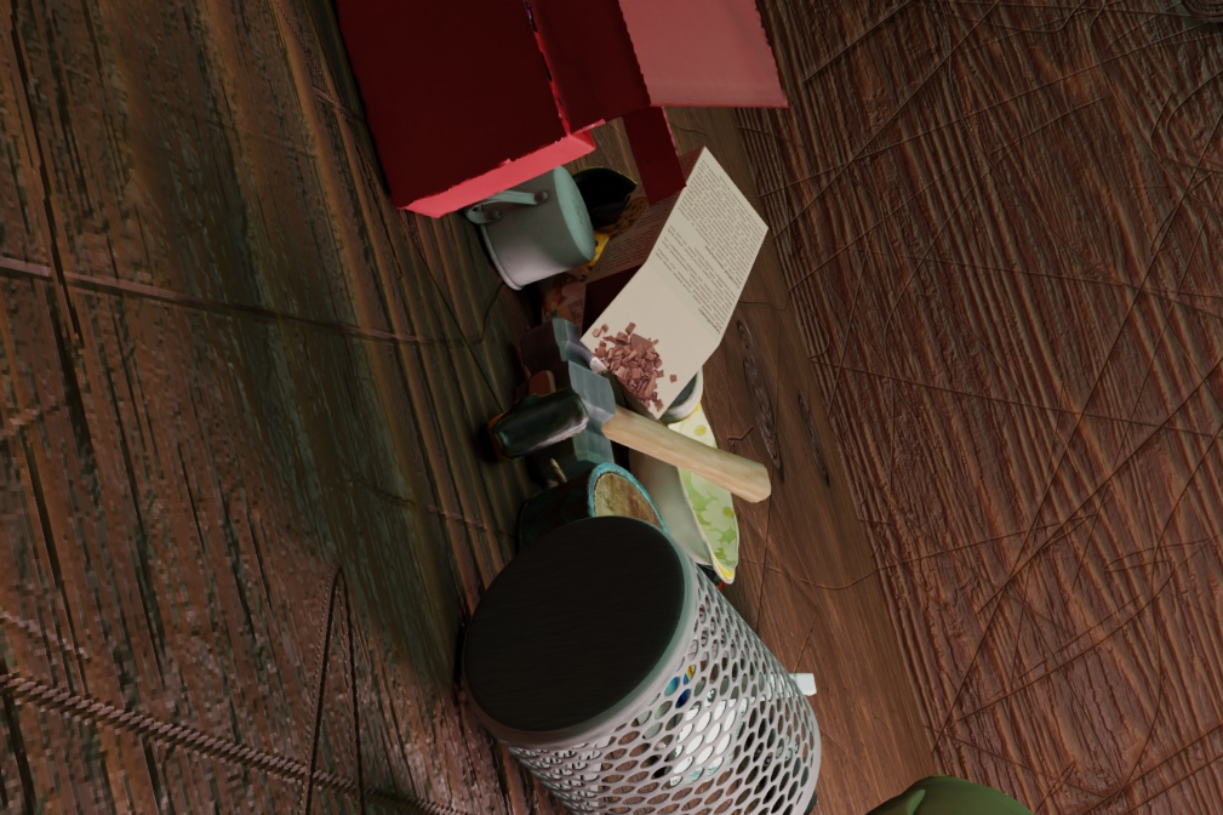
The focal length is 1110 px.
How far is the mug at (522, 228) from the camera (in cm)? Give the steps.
Edges: (487, 253), (587, 208)
True size ≈ 8.5 cm
Apparent size = sqrt((587 - 487)^2 + (253 - 208)^2) = 110 px
Depth = focal length * true size / apparent size = 1110 * 8.5 / 110 = 85.8 cm
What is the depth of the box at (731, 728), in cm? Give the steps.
Edges: (653, 731), (818, 731)
True size ≈ 13.9 cm
Apparent size = 818 - 653 = 165 px
Depth = focal length * true size / apparent size = 1110 * 13.9 / 165 = 93.5 cm
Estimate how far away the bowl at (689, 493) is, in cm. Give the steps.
Edges: (649, 457), (727, 585)
True size ≈ 14.5 cm
Apparent size = sqrt((727 - 649)^2 + (585 - 457)^2) = 150 px
Depth = focal length * true size / apparent size = 1110 * 14.5 / 150 = 107.3 cm
